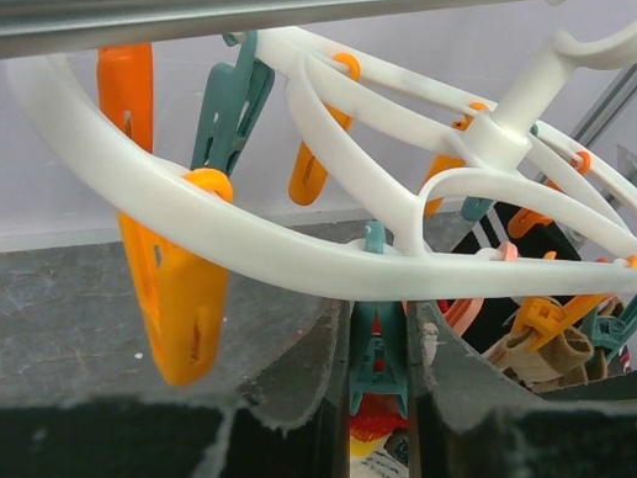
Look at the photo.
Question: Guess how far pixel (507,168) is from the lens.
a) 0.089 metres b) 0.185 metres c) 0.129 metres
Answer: b

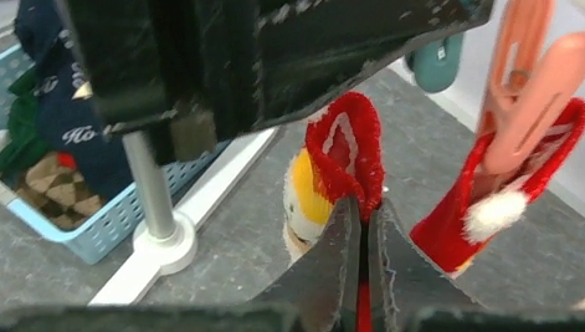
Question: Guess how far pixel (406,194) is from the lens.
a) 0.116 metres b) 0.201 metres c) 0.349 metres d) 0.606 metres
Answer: d

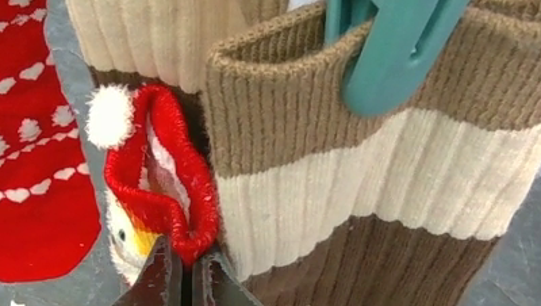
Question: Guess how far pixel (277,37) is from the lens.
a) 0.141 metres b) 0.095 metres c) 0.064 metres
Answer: b

